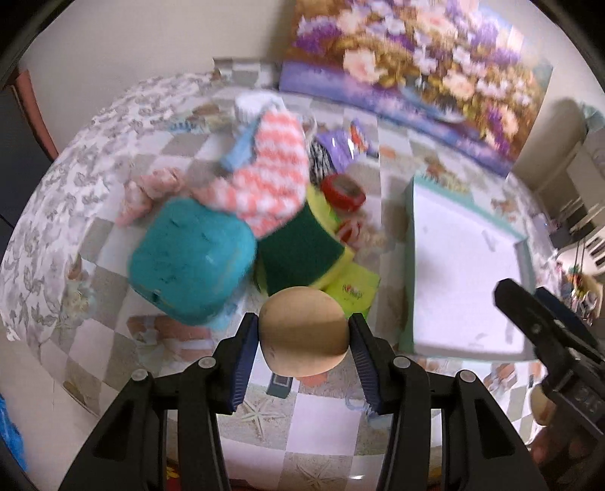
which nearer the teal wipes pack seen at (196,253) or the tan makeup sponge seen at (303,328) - the tan makeup sponge
